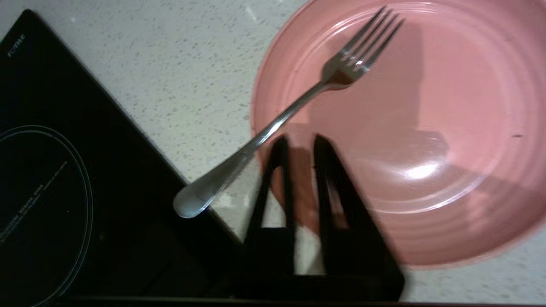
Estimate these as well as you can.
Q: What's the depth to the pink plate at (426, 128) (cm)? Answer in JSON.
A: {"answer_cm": 17.8}
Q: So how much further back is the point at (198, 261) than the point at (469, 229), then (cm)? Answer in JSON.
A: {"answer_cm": 4.2}
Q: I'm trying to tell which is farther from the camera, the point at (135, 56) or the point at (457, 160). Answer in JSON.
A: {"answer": "point at (135, 56)"}
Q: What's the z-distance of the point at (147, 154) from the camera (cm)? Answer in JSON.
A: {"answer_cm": 23.1}
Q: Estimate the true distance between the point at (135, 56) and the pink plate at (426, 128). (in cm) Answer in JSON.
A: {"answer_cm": 24.0}
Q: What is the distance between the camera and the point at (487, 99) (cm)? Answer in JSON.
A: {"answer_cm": 16.8}
